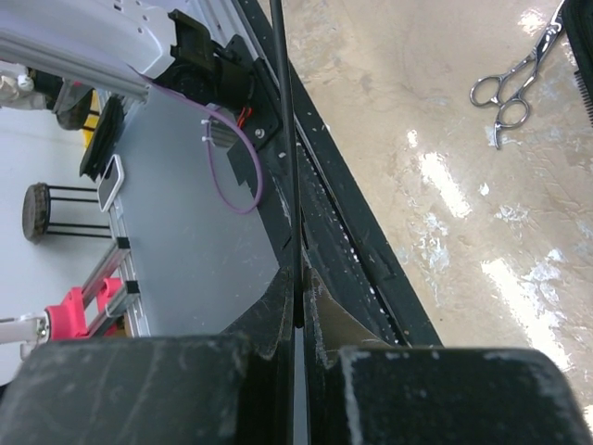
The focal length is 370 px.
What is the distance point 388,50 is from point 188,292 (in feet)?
1.603

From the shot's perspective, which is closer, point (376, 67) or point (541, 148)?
point (541, 148)

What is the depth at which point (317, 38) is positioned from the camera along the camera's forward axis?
1.539 feet

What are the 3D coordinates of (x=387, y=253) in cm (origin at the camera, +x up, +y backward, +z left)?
(-2.7, -38.8, -8.9)

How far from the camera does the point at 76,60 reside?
0.628 m

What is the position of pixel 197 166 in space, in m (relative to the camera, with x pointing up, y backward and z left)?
(0.107, -0.633, 0.184)

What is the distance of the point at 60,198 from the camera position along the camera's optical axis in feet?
7.008

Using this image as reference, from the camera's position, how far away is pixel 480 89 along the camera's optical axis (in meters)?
0.329

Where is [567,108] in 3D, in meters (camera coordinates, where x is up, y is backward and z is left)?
(0.095, -0.285, -0.209)

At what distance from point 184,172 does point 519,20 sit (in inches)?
21.27

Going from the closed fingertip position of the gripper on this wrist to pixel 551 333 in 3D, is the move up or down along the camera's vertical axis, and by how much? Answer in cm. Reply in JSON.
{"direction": "down", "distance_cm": 6.6}

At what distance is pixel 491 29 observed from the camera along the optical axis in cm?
32.5

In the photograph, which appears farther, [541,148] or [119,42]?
[119,42]

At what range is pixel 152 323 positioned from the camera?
72.4cm

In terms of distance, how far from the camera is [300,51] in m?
0.488

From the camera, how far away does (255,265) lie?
519 mm

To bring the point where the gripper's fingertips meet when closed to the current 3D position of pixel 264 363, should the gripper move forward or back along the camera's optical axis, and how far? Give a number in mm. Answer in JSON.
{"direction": "back", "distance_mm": 107}

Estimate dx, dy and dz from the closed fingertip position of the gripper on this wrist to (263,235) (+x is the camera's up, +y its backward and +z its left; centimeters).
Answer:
(0.8, -36.1, 5.5)

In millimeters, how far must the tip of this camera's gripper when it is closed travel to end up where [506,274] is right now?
239

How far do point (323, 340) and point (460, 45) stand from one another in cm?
36.5

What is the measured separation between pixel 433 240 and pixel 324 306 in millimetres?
286

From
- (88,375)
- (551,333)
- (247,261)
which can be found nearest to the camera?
(88,375)

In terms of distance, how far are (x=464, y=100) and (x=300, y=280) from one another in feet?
0.981

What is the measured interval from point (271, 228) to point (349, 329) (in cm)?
42.0

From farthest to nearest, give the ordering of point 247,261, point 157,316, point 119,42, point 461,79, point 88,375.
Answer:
point 157,316, point 247,261, point 119,42, point 461,79, point 88,375

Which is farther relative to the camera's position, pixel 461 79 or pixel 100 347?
pixel 461 79

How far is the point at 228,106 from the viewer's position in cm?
52.3
